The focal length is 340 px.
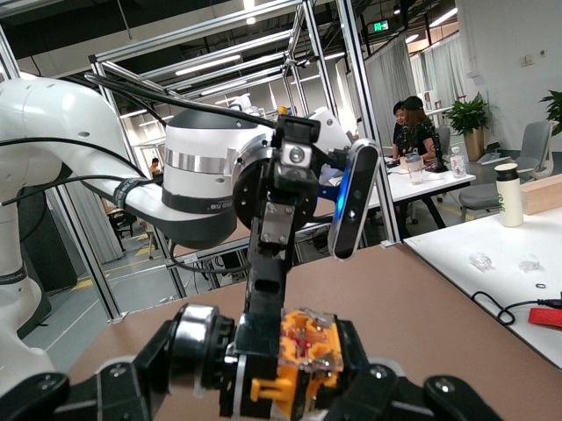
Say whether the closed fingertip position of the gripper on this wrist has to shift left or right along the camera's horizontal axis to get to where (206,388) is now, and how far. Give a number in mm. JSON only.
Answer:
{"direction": "left", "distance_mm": 18}

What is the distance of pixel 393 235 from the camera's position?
134.2 centimetres

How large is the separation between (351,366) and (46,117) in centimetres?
45.4

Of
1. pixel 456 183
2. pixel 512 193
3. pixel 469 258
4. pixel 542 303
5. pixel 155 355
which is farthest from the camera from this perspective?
pixel 456 183

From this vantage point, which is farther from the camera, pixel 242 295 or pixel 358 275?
pixel 242 295

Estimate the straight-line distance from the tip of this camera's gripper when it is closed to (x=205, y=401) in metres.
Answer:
0.73

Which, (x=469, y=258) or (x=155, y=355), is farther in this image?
(x=469, y=258)

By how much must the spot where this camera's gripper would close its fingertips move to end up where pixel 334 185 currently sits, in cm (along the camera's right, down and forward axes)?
(5.0, -8.0, 10.1)

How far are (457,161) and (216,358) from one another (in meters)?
2.26

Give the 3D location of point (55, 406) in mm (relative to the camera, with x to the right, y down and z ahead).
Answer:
(-66, 57, 98)

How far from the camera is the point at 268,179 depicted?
21.6cm

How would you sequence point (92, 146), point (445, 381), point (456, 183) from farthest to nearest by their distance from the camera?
point (456, 183)
point (92, 146)
point (445, 381)

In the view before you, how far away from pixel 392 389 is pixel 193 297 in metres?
1.34

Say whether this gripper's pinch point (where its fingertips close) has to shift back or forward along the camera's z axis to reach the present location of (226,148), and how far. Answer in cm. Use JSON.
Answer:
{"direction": "forward", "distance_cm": 16.4}

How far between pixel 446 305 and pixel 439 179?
1523mm

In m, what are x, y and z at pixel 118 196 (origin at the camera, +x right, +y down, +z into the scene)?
(-0.191, -0.018, 0.391)

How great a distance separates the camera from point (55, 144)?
1.351ft

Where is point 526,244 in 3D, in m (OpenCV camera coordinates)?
(0.775, 0.103, 1.073)

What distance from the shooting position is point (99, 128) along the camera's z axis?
427 mm

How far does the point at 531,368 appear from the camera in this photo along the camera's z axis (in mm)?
629

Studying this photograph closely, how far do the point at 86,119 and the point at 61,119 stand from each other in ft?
0.09

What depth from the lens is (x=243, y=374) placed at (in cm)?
11.9

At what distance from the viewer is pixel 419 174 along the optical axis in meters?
2.23

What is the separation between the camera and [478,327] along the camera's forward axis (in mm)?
770

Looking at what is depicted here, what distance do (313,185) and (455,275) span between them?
0.97 m

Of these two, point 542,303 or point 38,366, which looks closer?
point 38,366

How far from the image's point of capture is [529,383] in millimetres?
602
